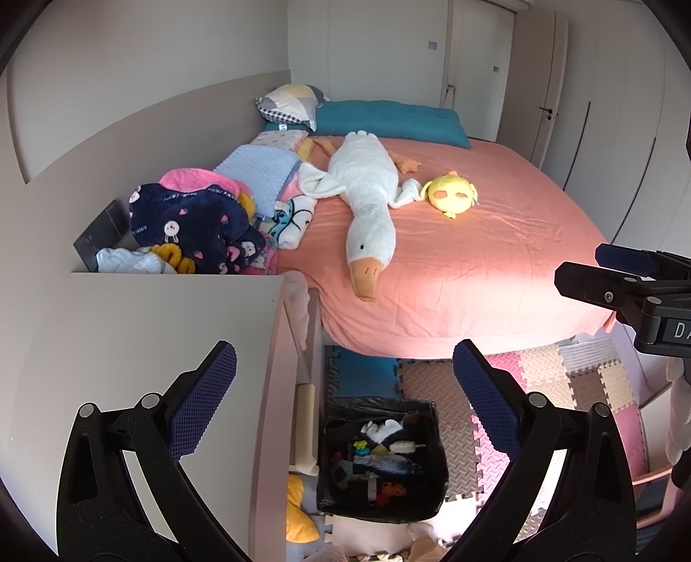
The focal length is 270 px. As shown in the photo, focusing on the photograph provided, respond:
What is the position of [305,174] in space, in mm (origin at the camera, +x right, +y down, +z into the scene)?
(-146, -359, 904)

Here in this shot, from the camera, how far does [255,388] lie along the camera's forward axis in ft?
0.726

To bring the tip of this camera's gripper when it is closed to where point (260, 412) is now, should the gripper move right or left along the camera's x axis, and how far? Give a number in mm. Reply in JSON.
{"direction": "left", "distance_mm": 77}

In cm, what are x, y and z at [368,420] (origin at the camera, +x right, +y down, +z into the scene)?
(7.1, 46.9, 77.2)

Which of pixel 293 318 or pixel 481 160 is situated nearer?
pixel 293 318

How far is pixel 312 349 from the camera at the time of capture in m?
0.611

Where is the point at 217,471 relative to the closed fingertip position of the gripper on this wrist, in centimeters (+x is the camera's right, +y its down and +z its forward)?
(-10.9, 13.1, 3.0)

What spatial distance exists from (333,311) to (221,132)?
0.922 m

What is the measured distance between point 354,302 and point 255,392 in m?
0.545

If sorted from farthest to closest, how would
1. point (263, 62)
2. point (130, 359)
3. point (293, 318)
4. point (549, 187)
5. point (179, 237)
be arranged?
point (263, 62)
point (549, 187)
point (179, 237)
point (293, 318)
point (130, 359)

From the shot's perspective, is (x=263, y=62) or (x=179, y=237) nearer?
(x=179, y=237)

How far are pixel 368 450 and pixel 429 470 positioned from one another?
0.222 meters

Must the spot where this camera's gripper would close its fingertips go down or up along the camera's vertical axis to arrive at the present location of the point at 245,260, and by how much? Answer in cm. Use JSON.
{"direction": "up", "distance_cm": 6.6}

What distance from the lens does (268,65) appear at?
1.435 m

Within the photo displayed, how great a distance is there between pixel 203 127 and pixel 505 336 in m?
1.425

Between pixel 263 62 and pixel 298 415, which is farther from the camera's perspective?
pixel 263 62

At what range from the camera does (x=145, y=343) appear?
0.241m

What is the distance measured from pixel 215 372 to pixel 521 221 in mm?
1197

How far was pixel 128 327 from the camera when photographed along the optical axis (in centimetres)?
25.3

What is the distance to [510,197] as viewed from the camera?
3.557 ft

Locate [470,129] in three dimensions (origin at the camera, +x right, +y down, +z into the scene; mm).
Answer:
(1929, -2270, 3393)

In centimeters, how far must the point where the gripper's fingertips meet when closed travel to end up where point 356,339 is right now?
75.6

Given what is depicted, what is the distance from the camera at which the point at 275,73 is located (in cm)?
159.3

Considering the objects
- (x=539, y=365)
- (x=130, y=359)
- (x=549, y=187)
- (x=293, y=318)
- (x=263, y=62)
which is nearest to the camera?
(x=130, y=359)

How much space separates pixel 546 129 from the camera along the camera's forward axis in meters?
1.665

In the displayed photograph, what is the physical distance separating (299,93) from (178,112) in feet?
3.545

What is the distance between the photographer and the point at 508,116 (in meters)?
2.283
